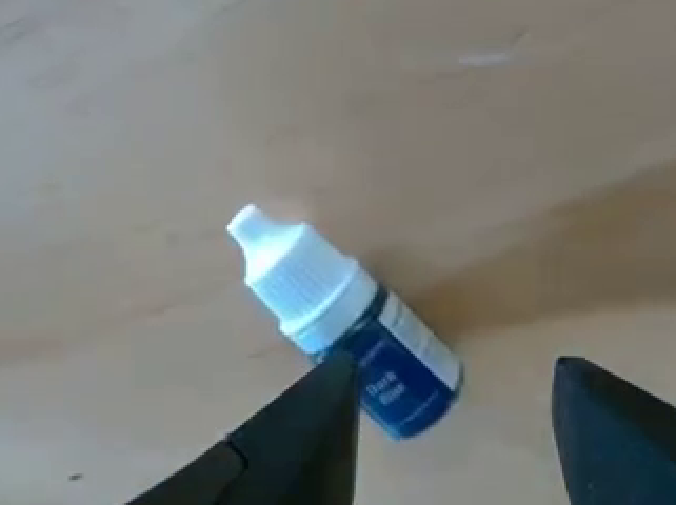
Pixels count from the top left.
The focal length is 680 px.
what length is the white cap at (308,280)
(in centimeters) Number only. 3
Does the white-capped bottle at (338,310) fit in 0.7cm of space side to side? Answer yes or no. No
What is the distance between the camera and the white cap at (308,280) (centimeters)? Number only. 11
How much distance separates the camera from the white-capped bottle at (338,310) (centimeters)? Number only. 11
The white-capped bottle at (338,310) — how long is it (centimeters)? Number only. 5
